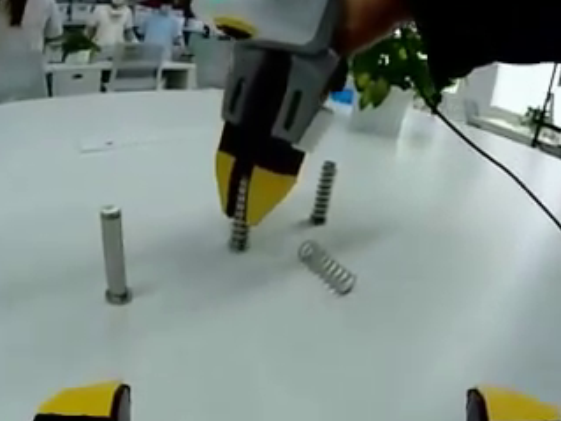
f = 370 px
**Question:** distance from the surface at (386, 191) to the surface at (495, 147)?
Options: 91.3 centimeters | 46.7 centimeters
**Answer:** 91.3 centimeters

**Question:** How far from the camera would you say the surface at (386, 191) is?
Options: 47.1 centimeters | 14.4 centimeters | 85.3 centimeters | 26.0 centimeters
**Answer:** 47.1 centimeters

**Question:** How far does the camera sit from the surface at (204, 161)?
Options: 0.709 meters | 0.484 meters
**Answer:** 0.484 meters

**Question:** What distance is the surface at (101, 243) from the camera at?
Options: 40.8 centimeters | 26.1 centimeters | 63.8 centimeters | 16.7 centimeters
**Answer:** 26.1 centimeters

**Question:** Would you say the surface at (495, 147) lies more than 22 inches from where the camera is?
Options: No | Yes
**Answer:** Yes

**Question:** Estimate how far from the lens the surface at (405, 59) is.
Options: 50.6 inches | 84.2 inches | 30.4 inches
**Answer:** 30.4 inches

